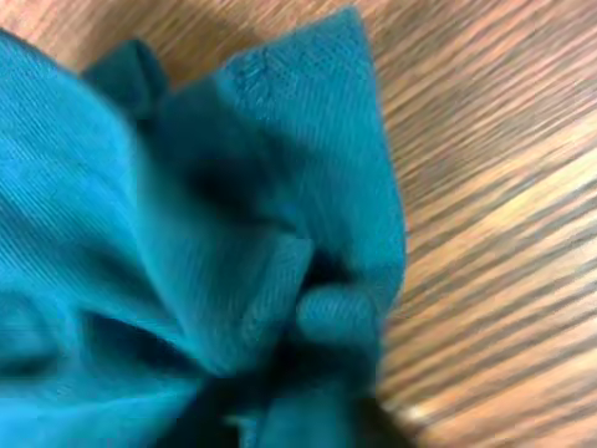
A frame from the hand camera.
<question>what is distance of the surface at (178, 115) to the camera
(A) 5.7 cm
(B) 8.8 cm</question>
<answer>(B)</answer>
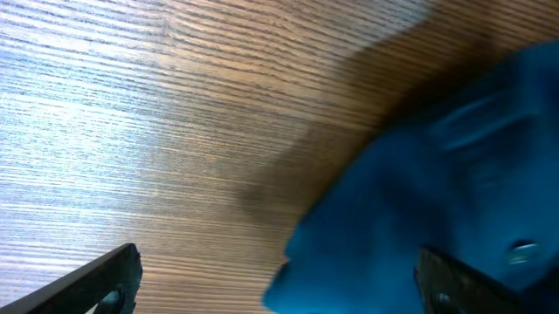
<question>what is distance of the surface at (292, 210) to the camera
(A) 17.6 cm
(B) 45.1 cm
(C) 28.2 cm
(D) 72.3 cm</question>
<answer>(A)</answer>
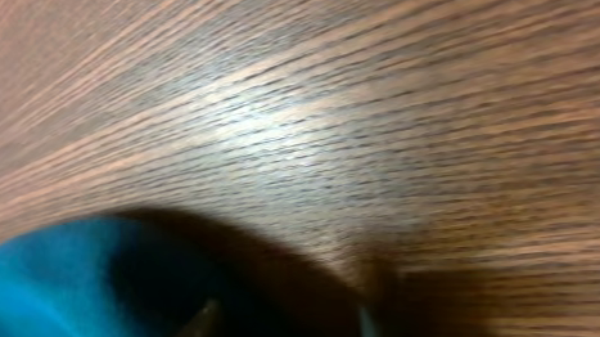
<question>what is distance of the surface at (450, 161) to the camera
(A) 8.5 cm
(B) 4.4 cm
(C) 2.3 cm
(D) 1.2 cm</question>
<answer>(A)</answer>
